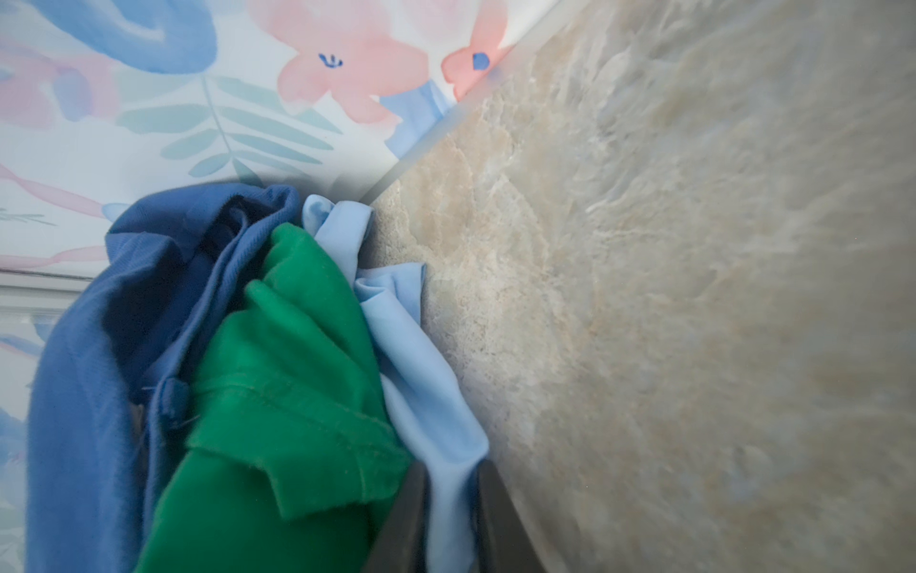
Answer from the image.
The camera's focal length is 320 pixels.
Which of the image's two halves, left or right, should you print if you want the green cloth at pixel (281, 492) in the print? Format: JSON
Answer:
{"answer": "left"}
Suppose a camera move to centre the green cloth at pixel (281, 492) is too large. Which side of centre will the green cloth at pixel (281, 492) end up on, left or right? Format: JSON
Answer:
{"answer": "right"}
